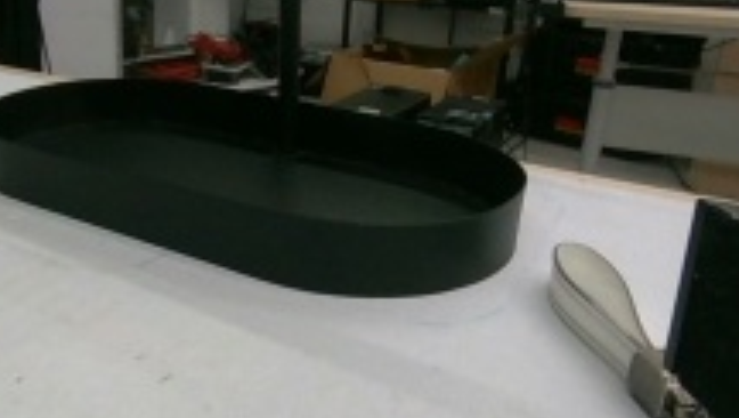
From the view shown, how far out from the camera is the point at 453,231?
0.28 meters

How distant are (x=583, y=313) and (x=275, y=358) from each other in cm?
10.7

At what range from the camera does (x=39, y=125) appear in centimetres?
42.8

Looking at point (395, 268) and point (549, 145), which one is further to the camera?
point (549, 145)

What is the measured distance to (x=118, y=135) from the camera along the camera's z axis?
44.3 centimetres

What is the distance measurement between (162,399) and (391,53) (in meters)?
2.82

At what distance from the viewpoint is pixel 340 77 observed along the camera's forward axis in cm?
284.9

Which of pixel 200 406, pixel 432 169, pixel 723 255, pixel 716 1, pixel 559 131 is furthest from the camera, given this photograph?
pixel 559 131

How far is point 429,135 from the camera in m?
0.41

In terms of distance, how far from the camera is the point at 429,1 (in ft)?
10.07

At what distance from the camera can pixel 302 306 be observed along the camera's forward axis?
0.891 ft

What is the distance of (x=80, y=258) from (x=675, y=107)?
5.759 feet

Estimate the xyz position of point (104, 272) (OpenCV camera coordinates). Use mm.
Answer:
(-103, 25, 278)

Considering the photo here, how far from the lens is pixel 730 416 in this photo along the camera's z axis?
0.09 meters

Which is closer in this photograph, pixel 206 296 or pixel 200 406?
pixel 200 406

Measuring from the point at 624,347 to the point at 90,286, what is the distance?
0.18 meters

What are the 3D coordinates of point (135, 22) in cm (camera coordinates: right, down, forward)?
(-95.6, -76.4, 292.1)

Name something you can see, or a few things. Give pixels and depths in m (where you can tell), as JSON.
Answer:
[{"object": "strap", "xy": [607, 303], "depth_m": 0.264}, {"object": "tray", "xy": [248, 183]}]
